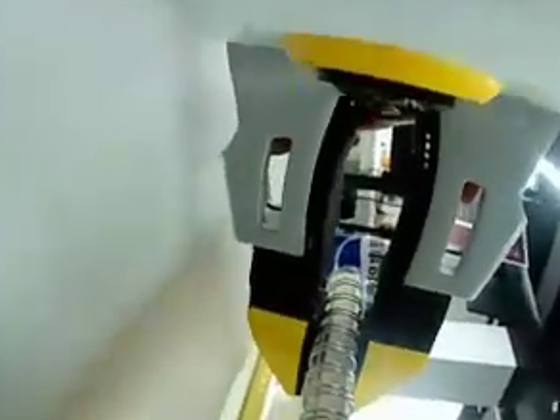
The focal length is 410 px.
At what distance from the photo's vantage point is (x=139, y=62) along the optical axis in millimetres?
100

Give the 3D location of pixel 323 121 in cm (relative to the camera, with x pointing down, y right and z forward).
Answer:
(-2.2, 1.0, 9.9)

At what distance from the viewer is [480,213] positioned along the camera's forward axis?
0.308 feet

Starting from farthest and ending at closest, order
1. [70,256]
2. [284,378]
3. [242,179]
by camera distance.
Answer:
[284,378]
[242,179]
[70,256]

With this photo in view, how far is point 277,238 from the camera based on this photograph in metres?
0.12

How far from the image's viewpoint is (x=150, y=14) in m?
0.10

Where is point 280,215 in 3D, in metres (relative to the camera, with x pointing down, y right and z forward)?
(0.002, 0.000, 0.112)

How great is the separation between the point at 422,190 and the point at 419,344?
4.7cm

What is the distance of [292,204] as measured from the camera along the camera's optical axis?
110mm

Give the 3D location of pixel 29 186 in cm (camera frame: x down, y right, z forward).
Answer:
(-0.6, -5.0, 6.9)

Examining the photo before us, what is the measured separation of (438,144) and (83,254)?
88 mm

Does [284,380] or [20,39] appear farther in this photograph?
[284,380]

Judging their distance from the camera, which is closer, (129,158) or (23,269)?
(23,269)

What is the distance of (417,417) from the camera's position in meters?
4.24

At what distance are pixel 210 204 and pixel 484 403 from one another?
15.720 ft

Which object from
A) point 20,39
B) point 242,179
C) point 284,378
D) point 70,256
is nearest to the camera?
point 20,39

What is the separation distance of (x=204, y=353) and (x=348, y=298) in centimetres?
6.6

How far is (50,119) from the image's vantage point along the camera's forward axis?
73 mm

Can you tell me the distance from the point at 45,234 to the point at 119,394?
0.05 m

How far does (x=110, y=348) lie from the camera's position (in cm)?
9.8

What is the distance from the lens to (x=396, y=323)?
11.2 cm

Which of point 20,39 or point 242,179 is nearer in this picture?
point 20,39
